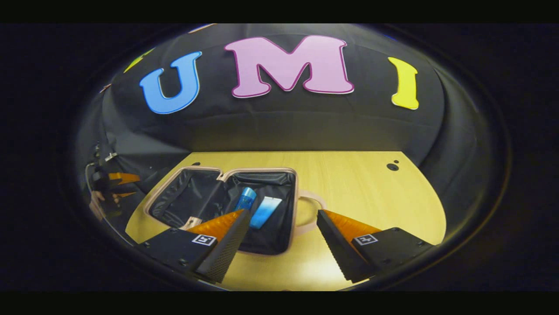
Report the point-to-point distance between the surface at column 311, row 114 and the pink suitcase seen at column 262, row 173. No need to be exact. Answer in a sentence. It comes to 26 centimeters.
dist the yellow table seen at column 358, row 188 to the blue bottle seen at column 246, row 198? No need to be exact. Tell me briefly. Best guess: 33 centimeters.
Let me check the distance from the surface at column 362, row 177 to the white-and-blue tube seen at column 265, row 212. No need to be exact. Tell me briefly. ~34 centimeters
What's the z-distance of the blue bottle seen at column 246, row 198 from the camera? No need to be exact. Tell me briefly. Looks like 34 centimeters.
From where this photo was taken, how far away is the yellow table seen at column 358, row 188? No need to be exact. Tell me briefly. Looks like 35 centimeters.
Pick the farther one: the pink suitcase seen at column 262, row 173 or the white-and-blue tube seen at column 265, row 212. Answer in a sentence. The pink suitcase is the more distant one.
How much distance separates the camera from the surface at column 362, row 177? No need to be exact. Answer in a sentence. That's 38 centimeters.
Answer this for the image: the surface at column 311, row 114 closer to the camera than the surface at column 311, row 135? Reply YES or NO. YES
